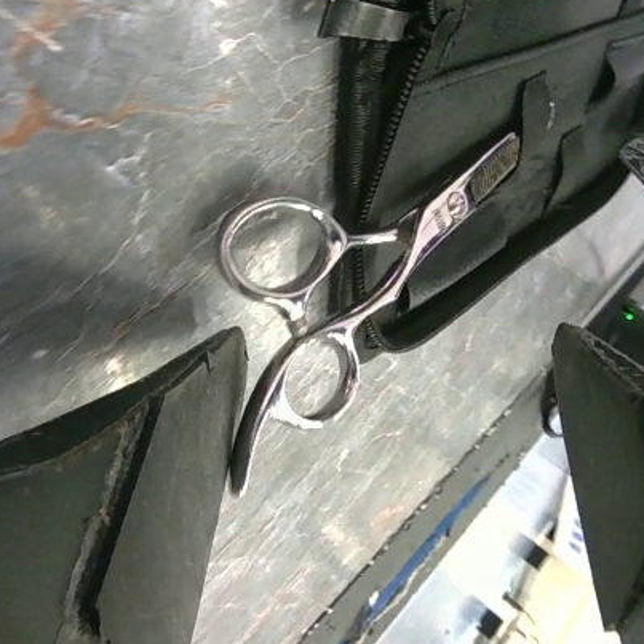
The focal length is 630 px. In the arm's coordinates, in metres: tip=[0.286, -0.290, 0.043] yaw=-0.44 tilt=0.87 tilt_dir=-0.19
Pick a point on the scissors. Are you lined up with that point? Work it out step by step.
Scissors: pixel (421, 230)
Where the gripper would land if lowered straight down: (347, 308)
Offset right in the image ≈ 0.033 m
Offset up in the image ≈ 0.005 m
Image right, in the arm's axes = (cos(yaw), sin(yaw)) = (cos(-0.44), sin(-0.44)) = (0.905, -0.426)
Image up, in the arm's axes = (-sin(yaw), cos(yaw)) = (0.426, 0.905)
Move = offset right × image right + offset up × image up = 0.033 × (0.905, -0.426) + 0.005 × (0.426, 0.905) = (0.032, -0.010) m
Target = tip + move = (0.286, -0.290) + (0.032, -0.010) = (0.318, -0.300) m
Distance to move = √(0.032² + (-0.010)²) = 0.034 m
Lined up (within 0.02 m)? 0.034 ≥ 0.02, so no
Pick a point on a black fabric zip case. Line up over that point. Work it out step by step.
Black fabric zip case: pixel (520, 5)
Where the gripper would land if lowered straight down: (347, 308)
Offset right in the image ≈ 0.086 m
Offset up in the image ≈ 0.053 m
Image right, in the arm's axes = (cos(yaw), sin(yaw)) = (cos(-0.44), sin(-0.44)) = (0.905, -0.426)
Image up, in the arm's axes = (-sin(yaw), cos(yaw)) = (0.426, 0.905)
Move = offset right × image right + offset up × image up = 0.086 × (0.905, -0.426) + 0.053 × (0.426, 0.905) = (0.100, 0.011) m
Target = tip + move = (0.286, -0.290) + (0.100, 0.011) = (0.386, -0.279) m
Distance to move = √(0.100² + 0.011²) = 0.101 m
Lined up already (within 0.02 m)? 0.101 ≥ 0.02, so no
